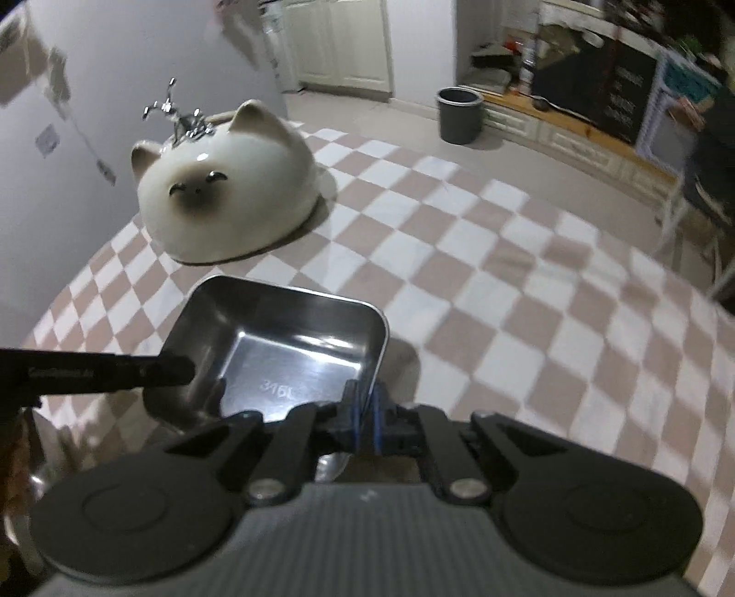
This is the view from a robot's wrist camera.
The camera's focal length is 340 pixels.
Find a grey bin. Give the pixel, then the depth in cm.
(460, 115), 150.2 centimetres
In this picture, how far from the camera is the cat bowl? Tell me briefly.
I'd say 23.4 centimetres.
